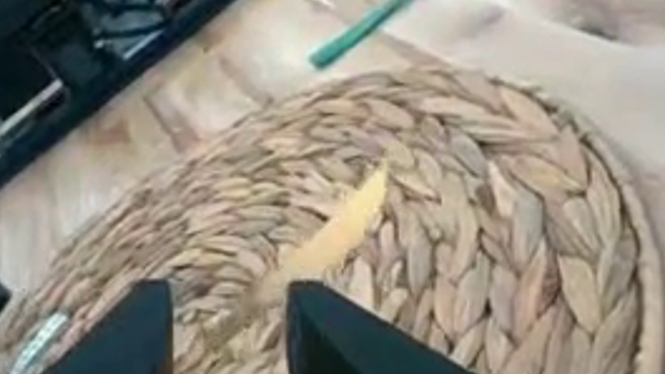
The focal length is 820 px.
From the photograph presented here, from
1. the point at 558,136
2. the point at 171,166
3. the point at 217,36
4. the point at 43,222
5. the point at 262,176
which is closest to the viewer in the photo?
the point at 558,136

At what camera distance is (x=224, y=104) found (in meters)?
0.560

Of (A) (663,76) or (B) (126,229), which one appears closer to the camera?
(A) (663,76)

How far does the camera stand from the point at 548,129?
34.8 cm

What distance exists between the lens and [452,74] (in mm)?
417

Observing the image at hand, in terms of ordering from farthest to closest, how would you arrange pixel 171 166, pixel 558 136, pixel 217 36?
pixel 217 36
pixel 171 166
pixel 558 136

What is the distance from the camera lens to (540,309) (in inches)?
11.02

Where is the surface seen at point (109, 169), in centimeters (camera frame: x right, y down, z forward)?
(-16.4, -1.3, 58.6)

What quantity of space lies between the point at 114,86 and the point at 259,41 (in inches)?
6.43

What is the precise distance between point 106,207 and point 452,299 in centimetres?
30.7

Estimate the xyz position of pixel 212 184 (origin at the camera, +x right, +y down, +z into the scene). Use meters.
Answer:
(-0.069, -0.001, 0.460)

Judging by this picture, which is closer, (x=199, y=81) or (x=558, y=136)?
(x=558, y=136)

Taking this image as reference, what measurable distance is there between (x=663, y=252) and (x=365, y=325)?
0.712ft

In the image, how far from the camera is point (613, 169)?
0.315 m

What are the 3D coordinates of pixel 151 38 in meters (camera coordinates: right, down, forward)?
(-0.159, -0.131, 0.707)

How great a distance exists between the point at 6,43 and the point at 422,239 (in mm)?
472

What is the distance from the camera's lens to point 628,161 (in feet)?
1.063

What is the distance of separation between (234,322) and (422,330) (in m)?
0.093

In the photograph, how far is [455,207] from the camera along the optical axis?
34.0cm

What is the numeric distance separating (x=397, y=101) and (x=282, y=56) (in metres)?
0.169

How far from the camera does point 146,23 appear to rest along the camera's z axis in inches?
28.25

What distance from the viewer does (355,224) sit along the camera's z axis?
36.4 centimetres

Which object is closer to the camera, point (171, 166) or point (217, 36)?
point (171, 166)
